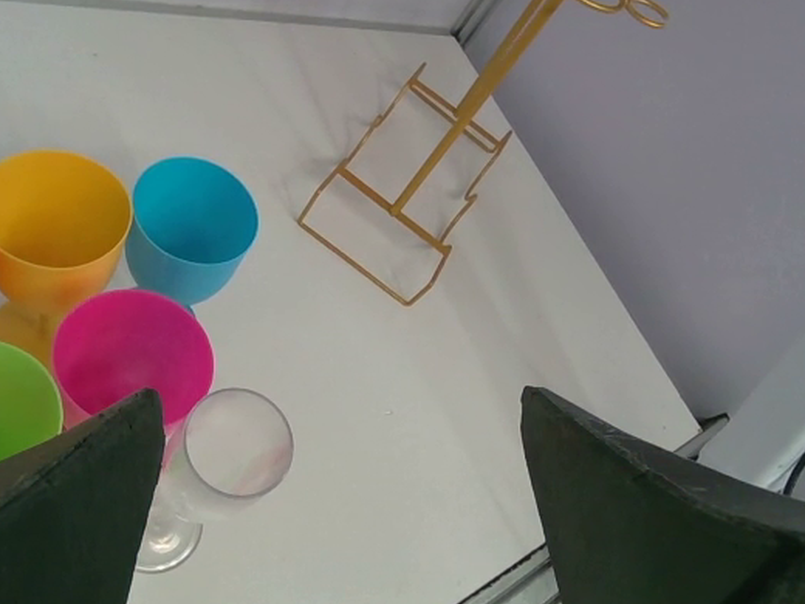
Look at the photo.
**Question:** Would a gripper nudging the yellow bowl at pixel <51, 211> straight to the image's vertical midline push it right or left?
**Answer:** right

**Question:** Where should a robot be, right or left of the blue bowl at pixel <195, 226>, to push it away from the side edge of the picture it's nearest?
**Answer:** left

